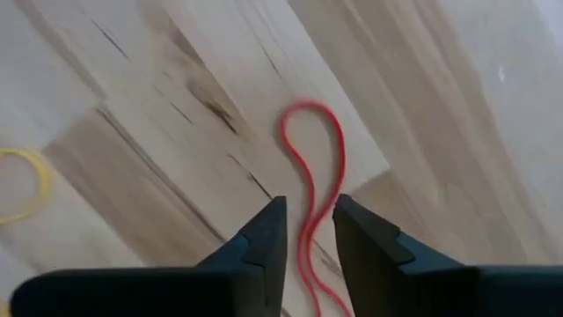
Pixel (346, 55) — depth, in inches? 4.9
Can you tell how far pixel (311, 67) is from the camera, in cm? 12.6
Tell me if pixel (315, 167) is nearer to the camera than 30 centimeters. yes
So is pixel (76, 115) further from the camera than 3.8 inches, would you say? yes
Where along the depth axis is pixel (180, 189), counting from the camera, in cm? 13.8
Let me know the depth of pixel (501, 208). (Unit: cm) 14.2
